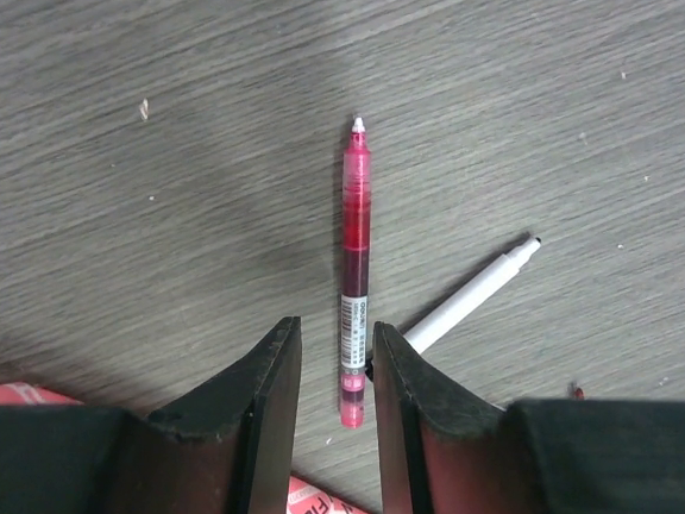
the white-barrelled pen L/R ... right
